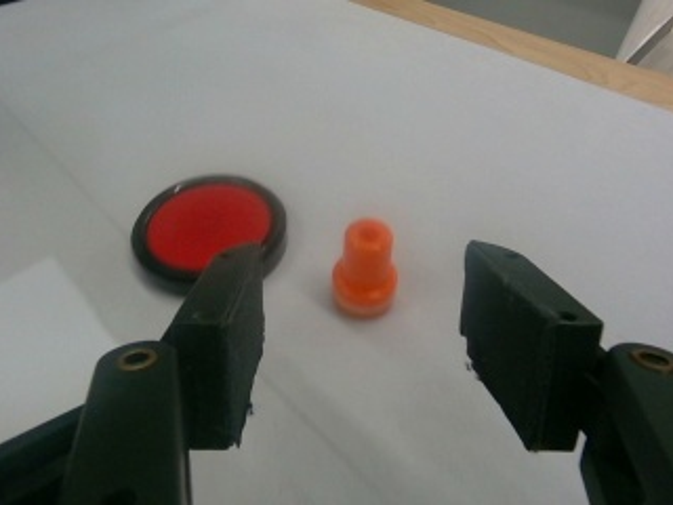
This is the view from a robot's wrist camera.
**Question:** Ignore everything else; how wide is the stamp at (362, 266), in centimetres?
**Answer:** 2.5 cm.

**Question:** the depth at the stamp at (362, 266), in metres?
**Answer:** 0.169 m.

